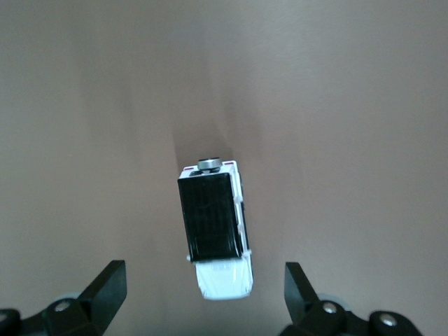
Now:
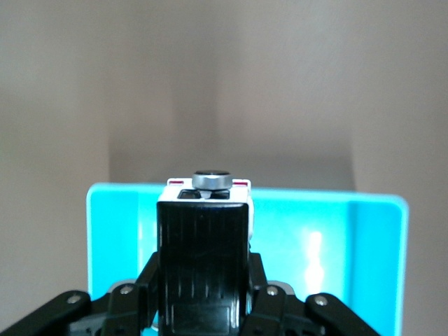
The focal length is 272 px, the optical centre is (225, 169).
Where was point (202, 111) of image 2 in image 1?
[170, 322]
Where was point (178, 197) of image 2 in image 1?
moved
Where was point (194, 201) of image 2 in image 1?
moved
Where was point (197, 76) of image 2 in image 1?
[160, 279]
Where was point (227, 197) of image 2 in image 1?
moved
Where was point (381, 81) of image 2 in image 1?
[399, 283]
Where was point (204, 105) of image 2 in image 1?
[172, 314]
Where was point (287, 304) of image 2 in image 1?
on the gripper
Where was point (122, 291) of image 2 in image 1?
on the gripper
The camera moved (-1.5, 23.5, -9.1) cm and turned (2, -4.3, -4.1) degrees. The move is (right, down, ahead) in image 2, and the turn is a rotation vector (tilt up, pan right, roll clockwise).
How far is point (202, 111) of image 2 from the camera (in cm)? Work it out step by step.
Match in image 1: (170, 322)
Lens distortion: small
With the camera's turn undone = (170, 322) rotated by (-2, 4.3, 4.1) degrees = (179, 329)
Disparity in y = 329 - 111 = 218 px
Pixels from centre = 329 - 169 = 160 px
Depth = (focal length × move down - pixels from centre × move ahead) / disparity = (272 × 23.5 - 160 × (-9.1)) / 218 = (6392 - (-1456)) / 218 = 7848 / 218 = 36.0 cm
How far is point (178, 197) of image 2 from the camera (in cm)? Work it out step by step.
Match in image 1: it moved, so can't triangulate
Depth by eye ≈ 13.3 cm
